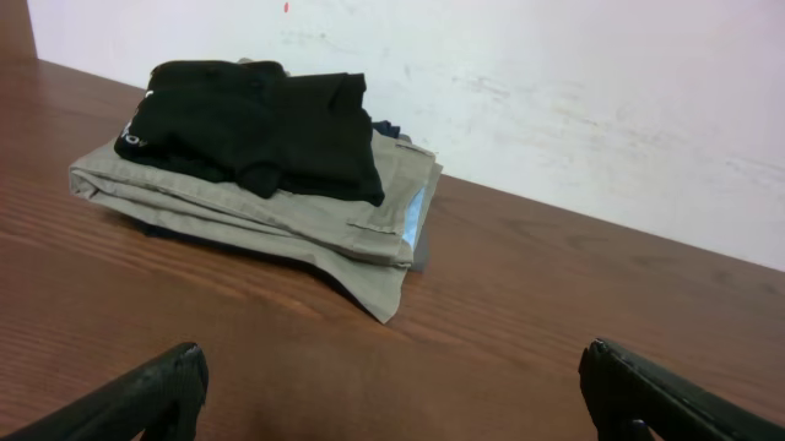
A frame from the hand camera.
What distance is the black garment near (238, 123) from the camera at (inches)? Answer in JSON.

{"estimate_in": 13.0}

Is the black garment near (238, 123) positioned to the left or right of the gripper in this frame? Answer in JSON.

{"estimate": "left"}

